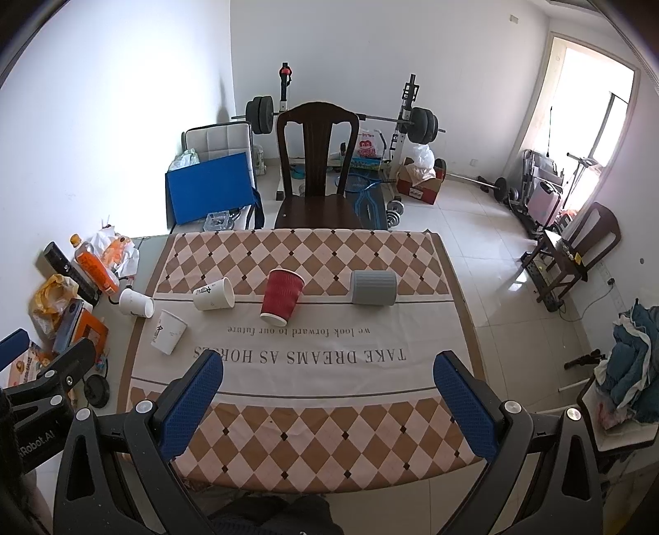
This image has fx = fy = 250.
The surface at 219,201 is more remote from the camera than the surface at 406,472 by 81.2 cm.
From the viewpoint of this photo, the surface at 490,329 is 139.6 cm away.
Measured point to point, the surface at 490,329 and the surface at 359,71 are 228.0 cm apart.
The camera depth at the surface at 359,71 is 163.4 cm.
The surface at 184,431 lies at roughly 6.9 cm from the camera.
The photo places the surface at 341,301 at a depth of 63.1 cm.
